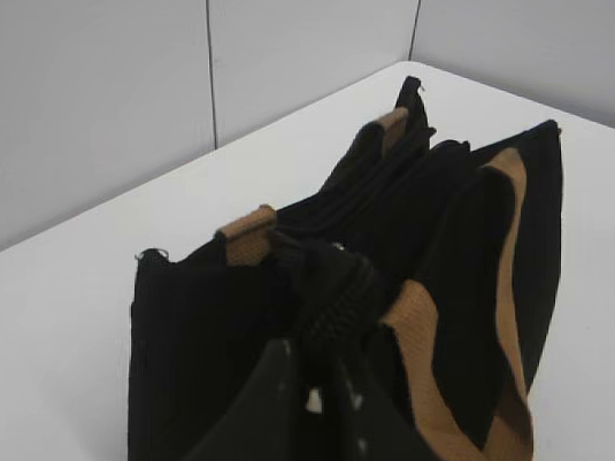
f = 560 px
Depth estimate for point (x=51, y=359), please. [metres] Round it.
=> 0.39
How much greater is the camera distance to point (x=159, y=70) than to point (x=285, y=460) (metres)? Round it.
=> 0.46
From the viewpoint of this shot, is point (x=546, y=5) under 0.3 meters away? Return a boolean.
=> False
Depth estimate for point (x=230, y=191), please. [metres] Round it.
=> 0.56
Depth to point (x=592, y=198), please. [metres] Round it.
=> 0.56
